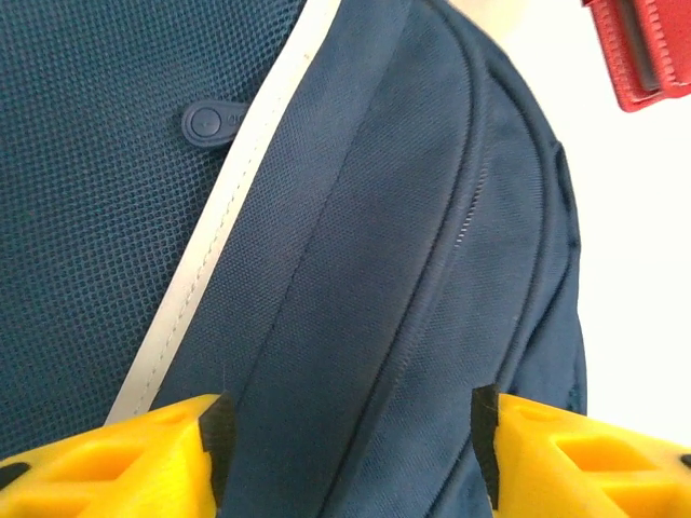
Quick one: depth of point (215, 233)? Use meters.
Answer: About 0.110 m.
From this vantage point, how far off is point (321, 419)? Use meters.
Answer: About 0.110 m.
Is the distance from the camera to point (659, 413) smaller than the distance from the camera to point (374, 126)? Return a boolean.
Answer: False
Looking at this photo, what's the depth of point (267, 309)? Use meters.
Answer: About 0.111 m.
